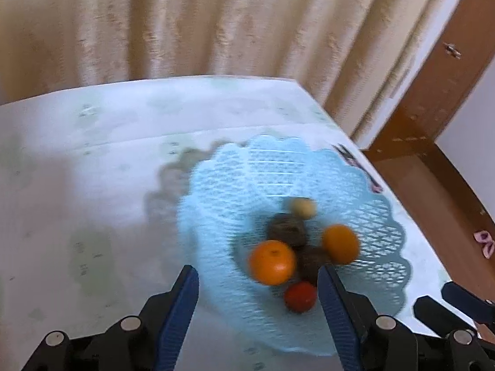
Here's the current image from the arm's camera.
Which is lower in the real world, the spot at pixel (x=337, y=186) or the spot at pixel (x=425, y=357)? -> The spot at pixel (x=337, y=186) is lower.
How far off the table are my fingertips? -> The tips are 4.1 in up.
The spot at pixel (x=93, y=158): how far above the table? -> It's 0.0 in up.
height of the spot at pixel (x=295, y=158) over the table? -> It's 1.6 in up.
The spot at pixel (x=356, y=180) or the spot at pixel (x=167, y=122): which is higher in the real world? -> The spot at pixel (x=356, y=180) is higher.
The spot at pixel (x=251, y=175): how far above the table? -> It's 1.0 in up.
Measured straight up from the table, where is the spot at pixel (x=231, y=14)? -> It's 3.2 in up.
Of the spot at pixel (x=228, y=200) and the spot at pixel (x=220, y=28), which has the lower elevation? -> It's the spot at pixel (x=228, y=200).
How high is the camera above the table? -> The camera is at 8.8 in.
